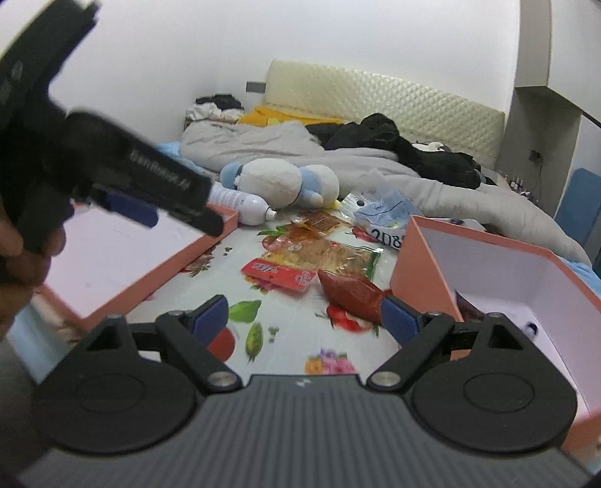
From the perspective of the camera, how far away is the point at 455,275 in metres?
0.416

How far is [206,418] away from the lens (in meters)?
0.042

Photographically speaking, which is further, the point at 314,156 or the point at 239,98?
the point at 239,98

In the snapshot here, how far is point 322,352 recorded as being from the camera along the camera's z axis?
289 mm

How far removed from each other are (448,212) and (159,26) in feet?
5.998

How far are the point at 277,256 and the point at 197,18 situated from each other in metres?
1.991

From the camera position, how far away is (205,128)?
3.593 feet

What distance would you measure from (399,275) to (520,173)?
6.884 ft

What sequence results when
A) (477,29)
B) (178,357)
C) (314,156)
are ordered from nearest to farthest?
(178,357), (314,156), (477,29)

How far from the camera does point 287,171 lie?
22.18 inches

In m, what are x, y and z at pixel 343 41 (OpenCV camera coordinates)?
(0.292, -1.439, 1.740)

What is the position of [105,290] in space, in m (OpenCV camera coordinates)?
(-0.266, 0.078, 0.296)

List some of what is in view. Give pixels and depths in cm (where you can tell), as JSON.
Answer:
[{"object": "flat red packet", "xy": [277, 276], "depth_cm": 39.4}, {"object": "orange box", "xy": [424, 270], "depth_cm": 28.5}, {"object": "dark red pouch", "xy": [353, 292], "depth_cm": 35.3}, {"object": "box lid", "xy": [113, 255], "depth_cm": 36.4}, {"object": "clear orange-and-green packet", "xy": [330, 255]}]

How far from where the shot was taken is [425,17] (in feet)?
4.898

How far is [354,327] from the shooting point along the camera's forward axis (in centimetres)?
33.6

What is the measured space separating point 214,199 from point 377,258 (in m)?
0.327

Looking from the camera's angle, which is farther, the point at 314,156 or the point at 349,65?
the point at 349,65

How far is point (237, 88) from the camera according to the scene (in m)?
2.084
